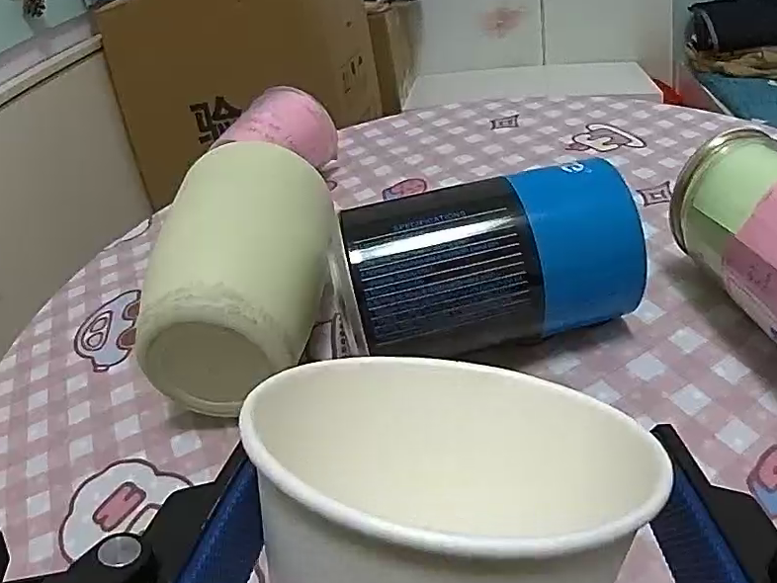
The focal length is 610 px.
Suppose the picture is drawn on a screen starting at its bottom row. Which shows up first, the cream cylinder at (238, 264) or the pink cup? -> The cream cylinder.
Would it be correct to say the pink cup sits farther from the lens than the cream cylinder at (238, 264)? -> Yes.
